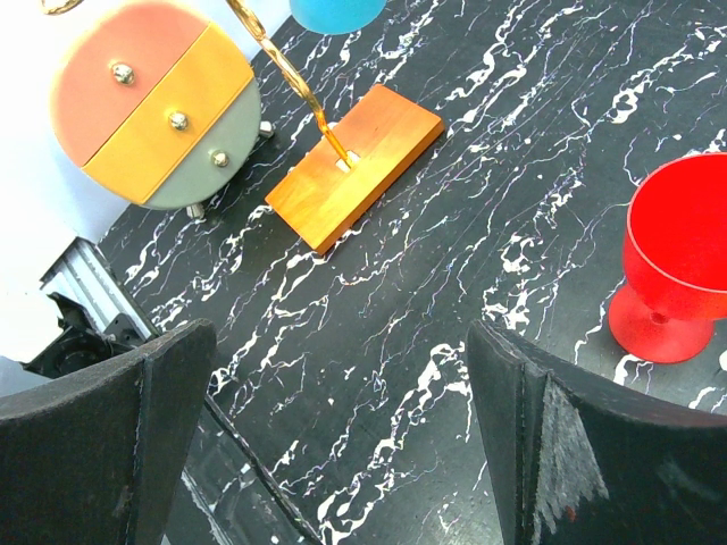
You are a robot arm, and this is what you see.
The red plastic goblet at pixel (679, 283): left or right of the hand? It's right for the red plastic goblet at pixel (679, 283).
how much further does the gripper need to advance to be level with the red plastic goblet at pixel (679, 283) I'd say 0.057 metres.
